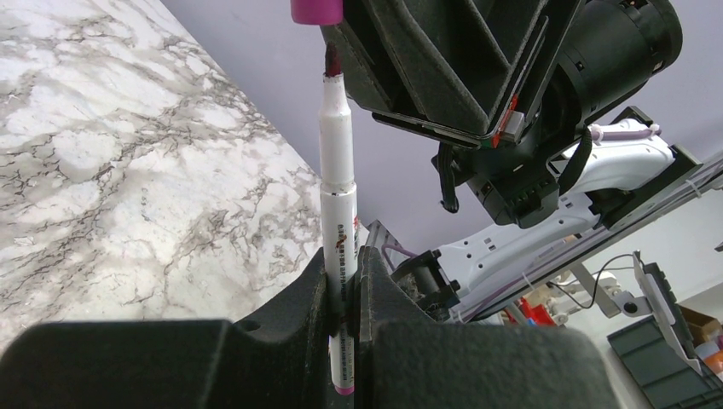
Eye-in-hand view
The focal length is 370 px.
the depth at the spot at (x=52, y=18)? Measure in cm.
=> roughly 42.1 centimeters
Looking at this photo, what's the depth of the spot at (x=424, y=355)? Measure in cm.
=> roughly 3.3 centimeters
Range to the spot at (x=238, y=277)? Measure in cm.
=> roughly 40.3 centimeters
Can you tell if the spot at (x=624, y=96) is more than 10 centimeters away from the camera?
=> yes
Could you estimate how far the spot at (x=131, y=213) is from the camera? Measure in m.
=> roughly 0.345 meters
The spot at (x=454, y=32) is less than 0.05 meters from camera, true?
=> no
